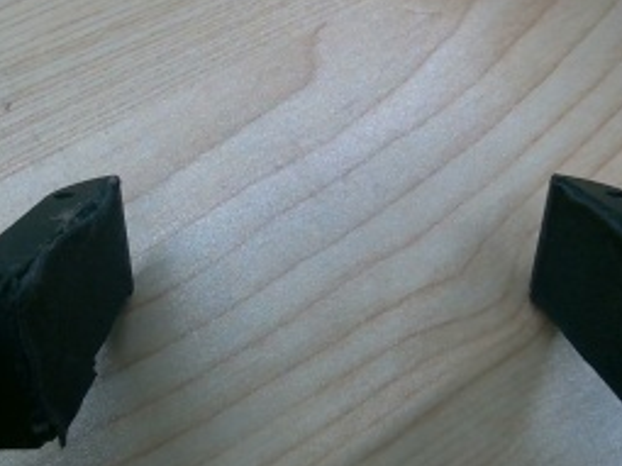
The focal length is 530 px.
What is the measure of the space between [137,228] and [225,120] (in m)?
0.030

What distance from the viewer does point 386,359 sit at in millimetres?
95

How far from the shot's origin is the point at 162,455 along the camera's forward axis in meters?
0.087

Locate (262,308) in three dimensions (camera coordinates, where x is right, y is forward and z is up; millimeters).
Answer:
(-9, 98, -14)

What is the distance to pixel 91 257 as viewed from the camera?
0.075m

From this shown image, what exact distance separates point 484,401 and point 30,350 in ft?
0.238

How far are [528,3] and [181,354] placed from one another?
0.383 ft

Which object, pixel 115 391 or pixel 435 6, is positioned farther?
pixel 435 6

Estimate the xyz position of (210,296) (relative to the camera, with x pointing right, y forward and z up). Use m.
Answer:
(-0.019, 0.099, -0.012)

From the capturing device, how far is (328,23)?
0.415ft

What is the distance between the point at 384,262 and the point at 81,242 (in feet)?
0.181

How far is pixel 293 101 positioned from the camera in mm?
117

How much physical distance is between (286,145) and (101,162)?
0.128 ft

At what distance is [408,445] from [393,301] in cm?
2.5

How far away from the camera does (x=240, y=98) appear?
4.59 inches

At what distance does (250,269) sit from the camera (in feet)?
0.331

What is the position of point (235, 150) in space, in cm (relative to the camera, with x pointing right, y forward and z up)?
(-1.6, 11.1, 1.8)

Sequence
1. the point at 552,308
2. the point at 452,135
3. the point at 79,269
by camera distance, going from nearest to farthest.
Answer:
the point at 79,269 → the point at 552,308 → the point at 452,135

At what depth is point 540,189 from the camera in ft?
0.363

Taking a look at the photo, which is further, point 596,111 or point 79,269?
point 596,111

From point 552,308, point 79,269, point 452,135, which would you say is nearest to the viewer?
point 79,269

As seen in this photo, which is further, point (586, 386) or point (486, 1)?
point (486, 1)

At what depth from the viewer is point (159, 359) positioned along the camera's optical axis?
0.307 feet
